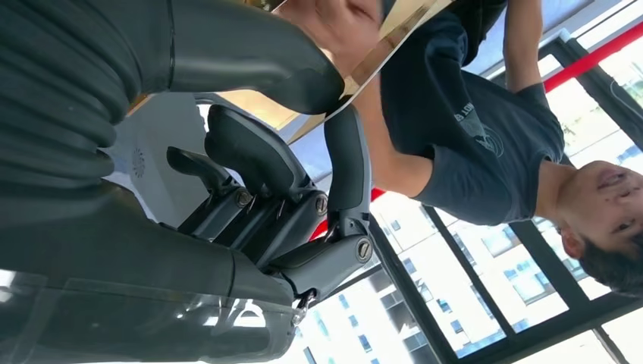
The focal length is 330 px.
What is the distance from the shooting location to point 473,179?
1.606 feet

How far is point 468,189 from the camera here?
489mm

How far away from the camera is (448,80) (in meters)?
0.55

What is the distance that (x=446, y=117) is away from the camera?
52.4 cm

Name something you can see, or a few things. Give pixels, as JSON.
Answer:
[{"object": "card", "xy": [393, 28]}]
